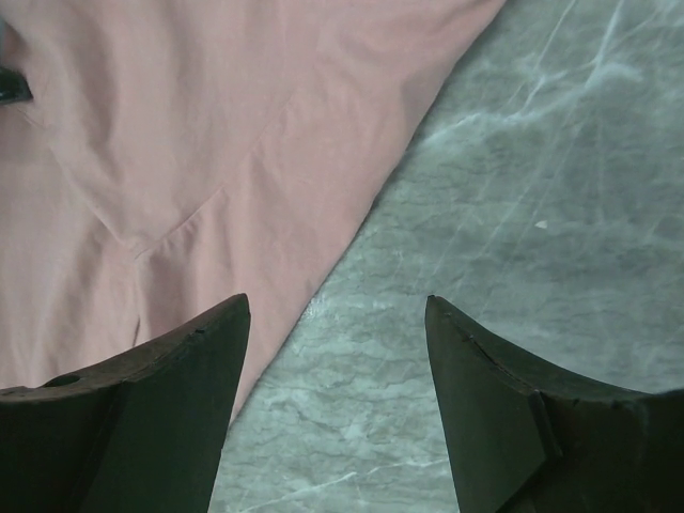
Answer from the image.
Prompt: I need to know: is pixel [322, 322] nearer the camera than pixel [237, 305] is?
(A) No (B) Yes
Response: A

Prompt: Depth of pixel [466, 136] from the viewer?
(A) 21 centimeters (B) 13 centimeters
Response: A

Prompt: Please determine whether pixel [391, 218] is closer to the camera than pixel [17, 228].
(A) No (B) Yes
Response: B

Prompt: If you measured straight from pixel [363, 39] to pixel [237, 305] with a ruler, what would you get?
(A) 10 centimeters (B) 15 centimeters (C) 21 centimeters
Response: B

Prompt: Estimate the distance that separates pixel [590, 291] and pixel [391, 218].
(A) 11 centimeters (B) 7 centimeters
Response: A

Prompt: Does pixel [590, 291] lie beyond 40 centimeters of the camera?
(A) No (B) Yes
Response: A

